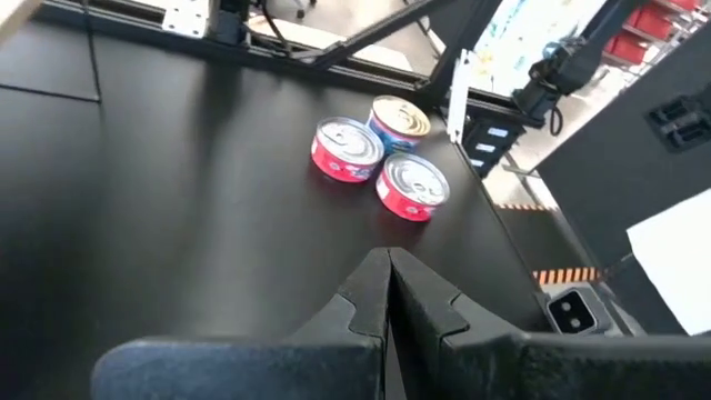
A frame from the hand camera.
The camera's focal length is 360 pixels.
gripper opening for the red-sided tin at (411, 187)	77 mm.
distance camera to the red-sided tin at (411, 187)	424 mm.
